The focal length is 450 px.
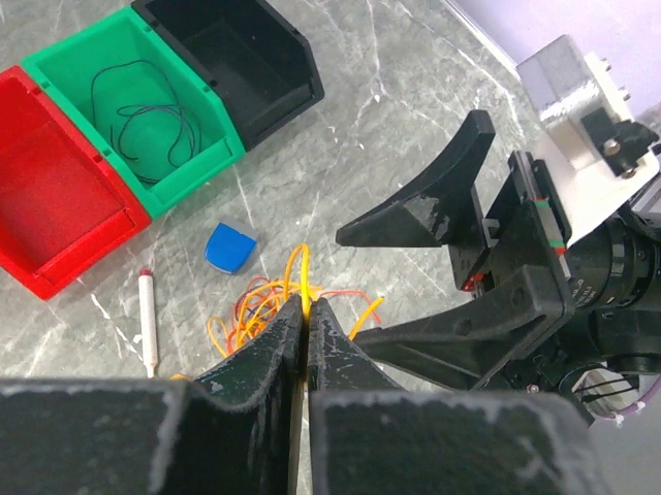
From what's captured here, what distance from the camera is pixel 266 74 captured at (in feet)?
1.79

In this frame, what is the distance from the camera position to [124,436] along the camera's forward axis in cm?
3.1

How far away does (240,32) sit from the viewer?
54.5cm

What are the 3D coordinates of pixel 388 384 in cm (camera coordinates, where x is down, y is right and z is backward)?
(2.4, 1.0, -7.7)

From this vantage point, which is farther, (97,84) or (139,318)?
(97,84)

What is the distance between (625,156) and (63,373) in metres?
0.46

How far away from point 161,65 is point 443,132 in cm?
34.3

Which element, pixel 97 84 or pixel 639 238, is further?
pixel 97 84

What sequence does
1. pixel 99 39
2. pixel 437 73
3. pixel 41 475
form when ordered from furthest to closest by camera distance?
pixel 437 73
pixel 99 39
pixel 41 475

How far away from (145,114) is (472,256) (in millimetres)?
403

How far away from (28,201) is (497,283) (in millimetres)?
453

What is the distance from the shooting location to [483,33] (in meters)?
0.64

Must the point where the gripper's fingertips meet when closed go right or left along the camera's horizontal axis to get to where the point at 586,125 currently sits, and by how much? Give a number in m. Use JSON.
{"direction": "right", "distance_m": 0.102}

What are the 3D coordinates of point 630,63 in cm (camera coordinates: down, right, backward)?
(-23.5, 38.2, -56.5)

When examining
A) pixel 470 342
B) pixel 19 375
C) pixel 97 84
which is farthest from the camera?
pixel 97 84

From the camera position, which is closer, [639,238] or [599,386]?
[639,238]

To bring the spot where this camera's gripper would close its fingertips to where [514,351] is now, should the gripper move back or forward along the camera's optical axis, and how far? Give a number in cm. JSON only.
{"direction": "forward", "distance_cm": 5.7}

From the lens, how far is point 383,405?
0.03 metres

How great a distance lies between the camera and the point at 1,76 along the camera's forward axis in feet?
1.32

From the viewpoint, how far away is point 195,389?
0.113ft

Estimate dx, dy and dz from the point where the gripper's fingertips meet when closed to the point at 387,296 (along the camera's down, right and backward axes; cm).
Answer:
(3.6, 7.0, -34.4)

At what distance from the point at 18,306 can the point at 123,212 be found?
135 millimetres

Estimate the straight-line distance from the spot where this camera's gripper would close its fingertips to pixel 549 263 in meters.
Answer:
0.11

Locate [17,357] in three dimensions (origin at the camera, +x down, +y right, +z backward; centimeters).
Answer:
(10.2, -29.0, -40.6)

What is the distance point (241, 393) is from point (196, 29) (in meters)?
0.56

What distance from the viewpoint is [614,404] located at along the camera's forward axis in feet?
1.65

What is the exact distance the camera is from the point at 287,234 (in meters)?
0.49
